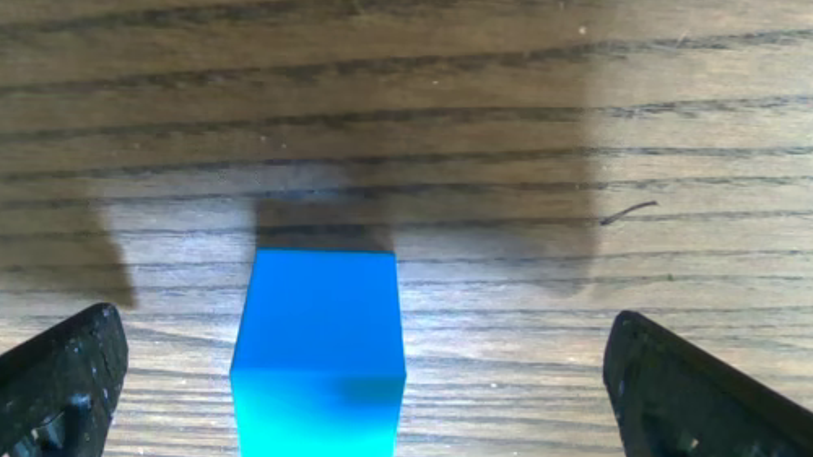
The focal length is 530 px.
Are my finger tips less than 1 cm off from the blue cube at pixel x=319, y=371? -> no
